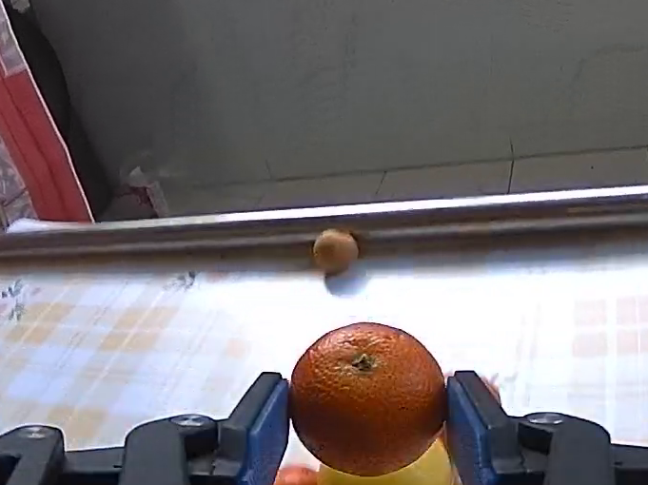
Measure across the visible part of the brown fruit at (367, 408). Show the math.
Actual size ~ 3.1 cm
Endpoints: (367, 322), (367, 475)
Size in pixels = 475 - 322 = 153 px
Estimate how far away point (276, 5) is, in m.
1.470
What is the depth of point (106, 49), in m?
1.637
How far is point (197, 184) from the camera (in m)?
1.767
